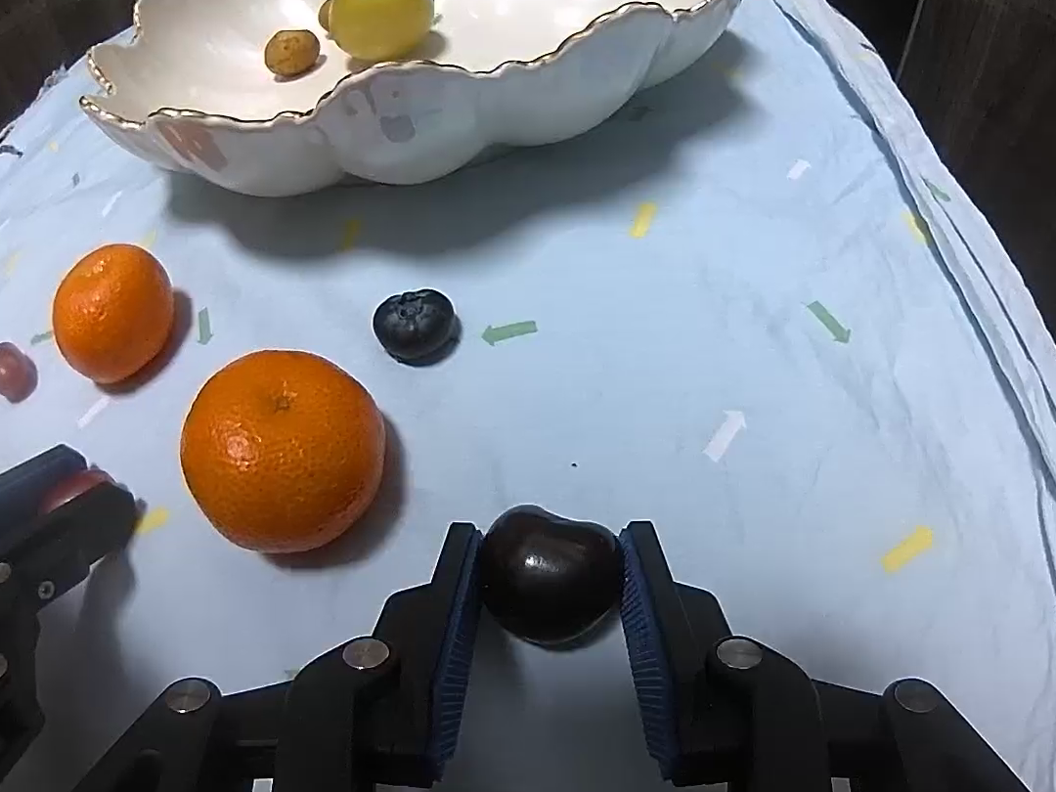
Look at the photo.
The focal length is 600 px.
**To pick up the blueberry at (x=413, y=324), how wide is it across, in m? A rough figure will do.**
I'd put it at 0.02 m.

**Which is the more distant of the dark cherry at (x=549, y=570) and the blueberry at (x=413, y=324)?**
The blueberry is more distant.

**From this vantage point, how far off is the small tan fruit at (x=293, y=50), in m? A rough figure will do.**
About 0.24 m.

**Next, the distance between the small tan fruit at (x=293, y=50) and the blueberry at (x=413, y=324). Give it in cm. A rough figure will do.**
My estimate is 18 cm.

